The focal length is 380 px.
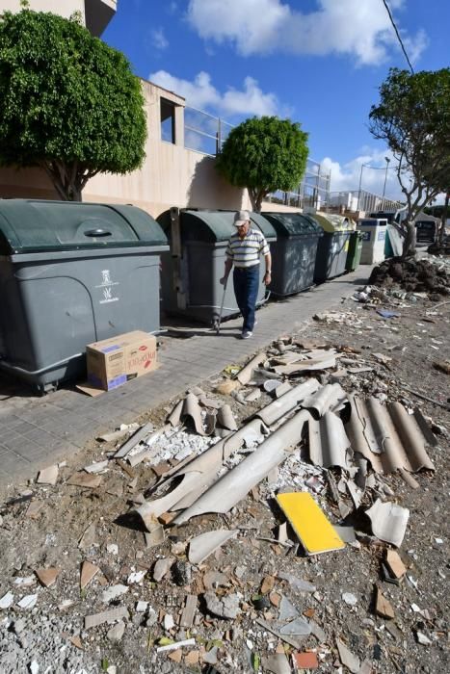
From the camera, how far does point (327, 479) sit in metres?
2.70

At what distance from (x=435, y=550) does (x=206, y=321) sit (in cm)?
456

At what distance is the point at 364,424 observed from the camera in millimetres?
3316

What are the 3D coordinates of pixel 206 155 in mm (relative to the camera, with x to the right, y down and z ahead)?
(-806, -7999, 16609)

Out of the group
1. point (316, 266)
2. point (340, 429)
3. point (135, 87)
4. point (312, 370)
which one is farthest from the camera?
point (316, 266)

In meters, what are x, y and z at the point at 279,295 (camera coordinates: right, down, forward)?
(1.21, -0.92, 8.30)

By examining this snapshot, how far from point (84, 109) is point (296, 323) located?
5952 millimetres

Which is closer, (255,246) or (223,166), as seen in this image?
(255,246)

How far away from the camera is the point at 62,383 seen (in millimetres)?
4020

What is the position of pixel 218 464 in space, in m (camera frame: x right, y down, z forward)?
(-0.05, 0.92, 2.72)

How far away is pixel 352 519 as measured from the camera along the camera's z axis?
2387 millimetres

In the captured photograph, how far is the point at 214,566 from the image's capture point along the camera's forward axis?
6.60 ft

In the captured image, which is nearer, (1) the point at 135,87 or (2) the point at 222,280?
(2) the point at 222,280

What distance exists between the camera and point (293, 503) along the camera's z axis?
2.46 metres

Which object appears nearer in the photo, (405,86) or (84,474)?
(84,474)

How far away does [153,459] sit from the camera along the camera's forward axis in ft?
9.31

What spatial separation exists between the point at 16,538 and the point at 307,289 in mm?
8824

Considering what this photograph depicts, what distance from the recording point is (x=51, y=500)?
2.44 meters

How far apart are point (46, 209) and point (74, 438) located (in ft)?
7.16

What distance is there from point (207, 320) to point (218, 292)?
0.53m

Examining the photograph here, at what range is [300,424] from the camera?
317cm

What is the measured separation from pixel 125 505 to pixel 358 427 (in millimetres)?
1984

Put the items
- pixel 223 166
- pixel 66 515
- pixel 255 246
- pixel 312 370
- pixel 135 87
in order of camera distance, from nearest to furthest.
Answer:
1. pixel 66 515
2. pixel 312 370
3. pixel 255 246
4. pixel 135 87
5. pixel 223 166
